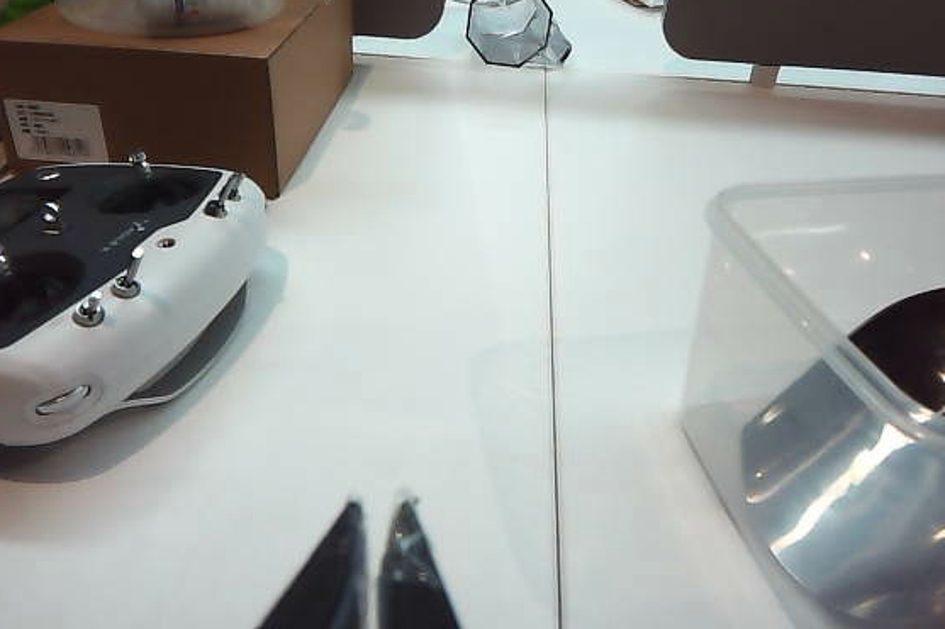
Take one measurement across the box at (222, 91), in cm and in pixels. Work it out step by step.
Physical span ≈ 26.6 cm
Edge pixels: (2, 126), (350, 71)
Apparent span = √((350 − 2)² + (126 − 71)²) = 352 px
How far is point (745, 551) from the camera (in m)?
0.280
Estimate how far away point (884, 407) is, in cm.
20.2
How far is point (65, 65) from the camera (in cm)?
45.5
